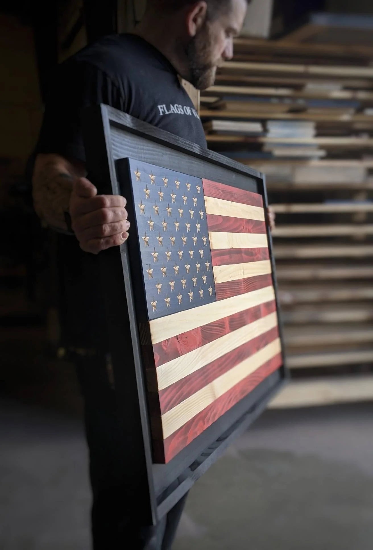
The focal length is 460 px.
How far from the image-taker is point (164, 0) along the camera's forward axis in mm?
1300

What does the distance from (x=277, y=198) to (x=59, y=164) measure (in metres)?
1.59

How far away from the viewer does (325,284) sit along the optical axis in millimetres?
2355

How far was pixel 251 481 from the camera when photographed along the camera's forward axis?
76.0 inches

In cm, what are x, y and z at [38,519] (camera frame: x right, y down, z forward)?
(-54, 89, 167)

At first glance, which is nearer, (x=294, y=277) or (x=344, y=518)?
(x=344, y=518)

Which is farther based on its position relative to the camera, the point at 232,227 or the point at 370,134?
the point at 370,134

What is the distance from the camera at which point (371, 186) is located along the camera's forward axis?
2.28 meters

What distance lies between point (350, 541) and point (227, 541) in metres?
0.42

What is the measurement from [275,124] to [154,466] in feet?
5.53

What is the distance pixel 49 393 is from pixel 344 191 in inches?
82.7

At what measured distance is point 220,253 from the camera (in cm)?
108

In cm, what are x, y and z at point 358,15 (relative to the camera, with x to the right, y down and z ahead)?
(76, -114, 202)

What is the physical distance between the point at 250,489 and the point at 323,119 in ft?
5.50

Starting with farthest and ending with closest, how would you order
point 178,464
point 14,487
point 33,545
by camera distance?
point 14,487
point 33,545
point 178,464

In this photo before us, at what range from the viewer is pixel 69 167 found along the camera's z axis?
1037mm

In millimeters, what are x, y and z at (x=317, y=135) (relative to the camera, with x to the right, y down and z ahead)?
(660, -702, 2303)

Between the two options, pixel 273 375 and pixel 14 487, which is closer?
pixel 273 375

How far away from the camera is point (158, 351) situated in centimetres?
81

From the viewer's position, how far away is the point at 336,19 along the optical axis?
198 cm

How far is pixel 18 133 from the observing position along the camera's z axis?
12.5 ft

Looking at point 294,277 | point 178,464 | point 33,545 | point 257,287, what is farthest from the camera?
point 294,277

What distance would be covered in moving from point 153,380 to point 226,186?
571 millimetres
